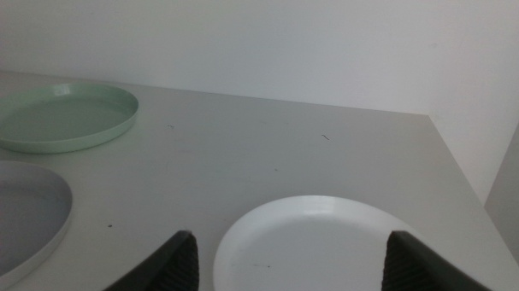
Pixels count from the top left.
> How big is the gap between the gripper tips and the grey bowl at (x=25, y=212)? Measure in centimetres. Round it. Digits only.
35
> What distance lies between the white bowl at (x=316, y=247) and the tips of the gripper? Measure in centimetres. Round it. Digits only.
24
